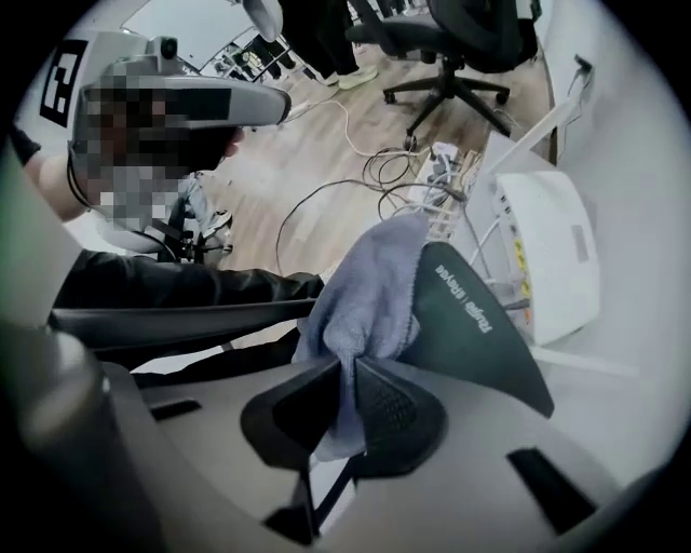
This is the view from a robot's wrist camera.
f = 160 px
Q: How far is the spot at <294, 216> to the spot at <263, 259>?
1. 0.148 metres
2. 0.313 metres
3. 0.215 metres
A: 2. 0.313 metres
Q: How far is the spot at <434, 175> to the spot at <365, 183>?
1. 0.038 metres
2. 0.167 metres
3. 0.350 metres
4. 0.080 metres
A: 3. 0.350 metres
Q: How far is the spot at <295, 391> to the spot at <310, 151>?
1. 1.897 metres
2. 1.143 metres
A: 2. 1.143 metres
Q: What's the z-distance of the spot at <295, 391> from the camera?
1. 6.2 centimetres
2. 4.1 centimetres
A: 1. 6.2 centimetres
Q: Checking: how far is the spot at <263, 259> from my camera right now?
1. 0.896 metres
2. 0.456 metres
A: 1. 0.896 metres
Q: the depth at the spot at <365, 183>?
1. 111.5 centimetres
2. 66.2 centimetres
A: 2. 66.2 centimetres
